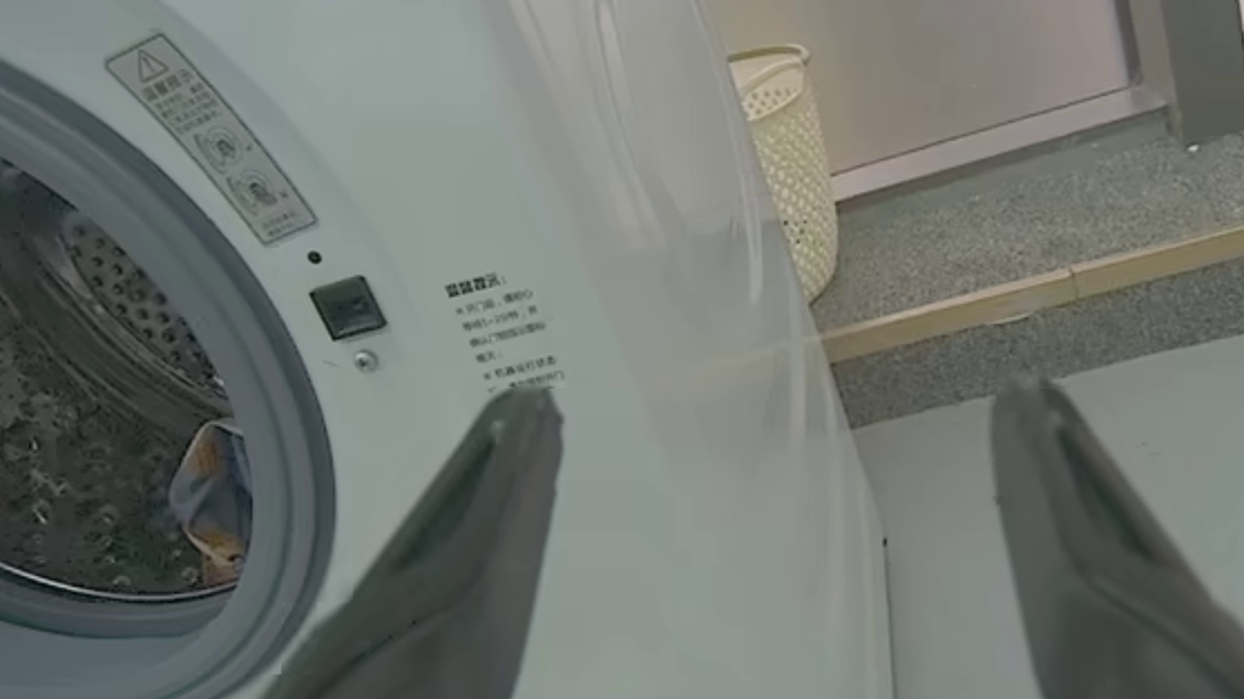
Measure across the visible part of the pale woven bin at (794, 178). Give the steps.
Physical size: about 26.6 cm
Edge pixels: (766, 48), (819, 288)
Size in the image = sqrt((819 - 766)^2 + (288 - 48)^2) = 246 px
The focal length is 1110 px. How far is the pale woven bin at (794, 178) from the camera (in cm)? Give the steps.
Distance = focal length * physical size / size in the image = 1110 * 26.6 / 246 = 120.0 cm
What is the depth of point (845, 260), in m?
1.292
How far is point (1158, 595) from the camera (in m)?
0.087
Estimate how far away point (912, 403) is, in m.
1.163
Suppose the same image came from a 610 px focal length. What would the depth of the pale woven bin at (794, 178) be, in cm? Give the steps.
Distance = focal length * physical size / size in the image = 610 * 26.6 / 246 = 66.0 cm
